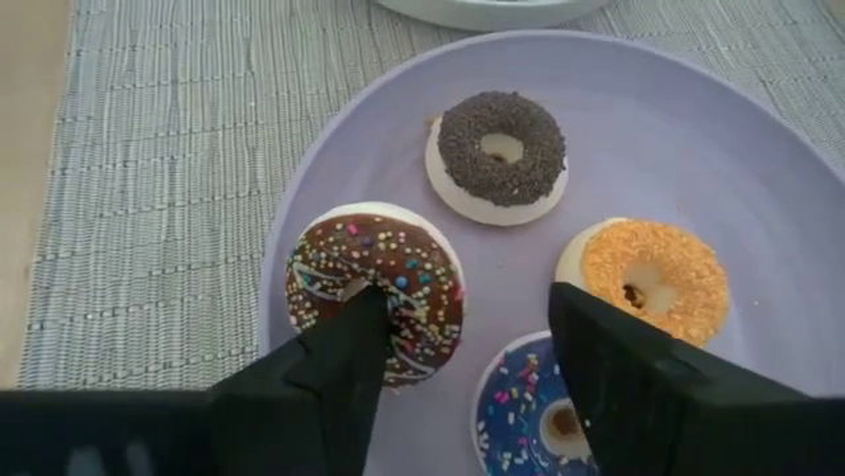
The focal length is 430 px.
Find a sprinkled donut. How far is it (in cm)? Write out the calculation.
Position in the image: (371, 243)
Endpoints: (300, 237), (460, 335)
Apparent size = √((460 − 300)² + (335 − 237)²) = 188 px
Actual size ≈ 4.3 cm
Distance from the camera = focal length × actual size / apparent size = 430 × 4.3 / 188 = 9.8 cm
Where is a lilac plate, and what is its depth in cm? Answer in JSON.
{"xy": [688, 159], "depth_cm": 16.8}
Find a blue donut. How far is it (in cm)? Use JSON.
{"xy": [520, 385], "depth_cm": 11.2}
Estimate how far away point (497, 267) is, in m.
0.147
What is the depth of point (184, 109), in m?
0.166
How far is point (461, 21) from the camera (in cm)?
18.0
